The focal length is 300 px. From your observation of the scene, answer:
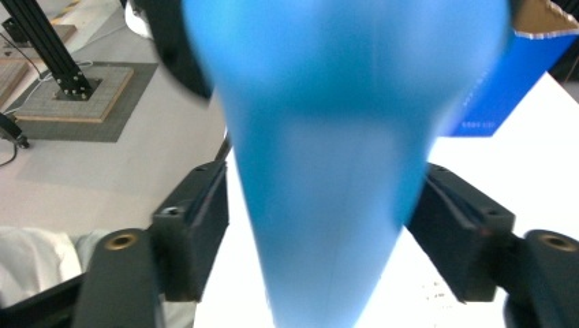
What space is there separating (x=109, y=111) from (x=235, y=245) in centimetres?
131.9

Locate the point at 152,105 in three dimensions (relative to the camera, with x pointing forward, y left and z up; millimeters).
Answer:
(1387, 641, 270)

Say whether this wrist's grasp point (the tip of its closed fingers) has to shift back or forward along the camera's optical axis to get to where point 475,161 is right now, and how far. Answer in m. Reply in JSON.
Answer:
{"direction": "forward", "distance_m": 0.289}

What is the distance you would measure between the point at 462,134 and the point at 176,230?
1.485ft

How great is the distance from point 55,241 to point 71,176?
0.890 metres

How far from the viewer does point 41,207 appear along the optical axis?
1.065m

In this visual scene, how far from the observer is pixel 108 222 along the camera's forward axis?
1038 millimetres

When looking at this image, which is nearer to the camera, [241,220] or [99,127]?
[241,220]

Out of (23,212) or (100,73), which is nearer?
(23,212)

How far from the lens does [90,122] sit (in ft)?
4.282

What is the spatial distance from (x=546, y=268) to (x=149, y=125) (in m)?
1.436

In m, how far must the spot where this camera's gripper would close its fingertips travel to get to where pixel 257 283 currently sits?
0.222

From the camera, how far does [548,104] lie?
1.592 ft

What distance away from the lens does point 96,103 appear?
133.9cm

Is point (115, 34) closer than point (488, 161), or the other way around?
point (488, 161)

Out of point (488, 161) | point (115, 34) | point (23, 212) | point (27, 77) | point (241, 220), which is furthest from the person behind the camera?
point (115, 34)

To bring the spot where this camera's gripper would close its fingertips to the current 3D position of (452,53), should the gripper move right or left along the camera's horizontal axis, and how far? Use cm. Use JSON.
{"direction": "right", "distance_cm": 2.3}

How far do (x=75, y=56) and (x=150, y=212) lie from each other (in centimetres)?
113.1

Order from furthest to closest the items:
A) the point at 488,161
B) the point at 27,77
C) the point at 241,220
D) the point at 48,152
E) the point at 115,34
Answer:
the point at 115,34, the point at 27,77, the point at 48,152, the point at 488,161, the point at 241,220

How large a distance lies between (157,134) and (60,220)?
1.539 feet

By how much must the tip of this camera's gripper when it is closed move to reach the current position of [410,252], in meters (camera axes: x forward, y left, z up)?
(0.208, -0.122, -0.089)

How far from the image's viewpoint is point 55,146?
1224 mm

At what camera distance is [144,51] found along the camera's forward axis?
1.643 metres

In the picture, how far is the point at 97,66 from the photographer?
1523mm

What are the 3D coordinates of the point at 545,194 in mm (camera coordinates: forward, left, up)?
(370, -322, -39)

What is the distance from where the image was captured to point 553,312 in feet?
0.159

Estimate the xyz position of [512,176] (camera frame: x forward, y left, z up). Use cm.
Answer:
(38.6, -29.3, -1.8)
